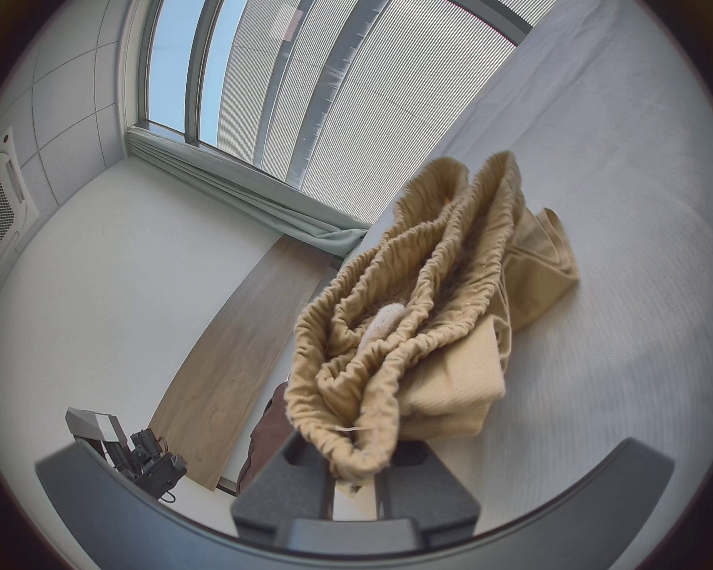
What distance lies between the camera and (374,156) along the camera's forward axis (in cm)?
92.2

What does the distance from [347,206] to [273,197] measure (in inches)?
18.54

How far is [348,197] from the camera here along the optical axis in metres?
1.123

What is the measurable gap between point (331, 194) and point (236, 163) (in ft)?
2.185

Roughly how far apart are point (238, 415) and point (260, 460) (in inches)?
20.38

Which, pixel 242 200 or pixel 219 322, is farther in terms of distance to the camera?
pixel 242 200

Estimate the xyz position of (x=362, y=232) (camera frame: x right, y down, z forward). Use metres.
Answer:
(0.034, -0.306, 1.153)

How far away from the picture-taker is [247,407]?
0.739 metres

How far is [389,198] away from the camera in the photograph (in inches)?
41.73

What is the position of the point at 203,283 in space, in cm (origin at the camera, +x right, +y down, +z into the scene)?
(-86.3, -1.1, 95.5)

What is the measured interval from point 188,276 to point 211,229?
38.3cm

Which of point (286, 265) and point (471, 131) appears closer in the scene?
point (471, 131)

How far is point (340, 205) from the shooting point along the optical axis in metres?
1.175

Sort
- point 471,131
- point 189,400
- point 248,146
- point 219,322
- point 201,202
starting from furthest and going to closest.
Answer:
1. point 201,202
2. point 248,146
3. point 219,322
4. point 189,400
5. point 471,131

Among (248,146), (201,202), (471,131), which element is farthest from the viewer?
(201,202)

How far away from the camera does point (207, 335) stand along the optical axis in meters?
0.824

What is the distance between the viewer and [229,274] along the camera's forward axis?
1.051 m

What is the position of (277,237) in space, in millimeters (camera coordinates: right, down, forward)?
(-552, -330, 1320)

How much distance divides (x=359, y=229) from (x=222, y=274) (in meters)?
0.864

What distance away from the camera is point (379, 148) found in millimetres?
886

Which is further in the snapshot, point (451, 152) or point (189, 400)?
point (189, 400)

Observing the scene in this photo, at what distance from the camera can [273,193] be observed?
3.641 ft

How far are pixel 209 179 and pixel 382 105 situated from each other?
3.934ft
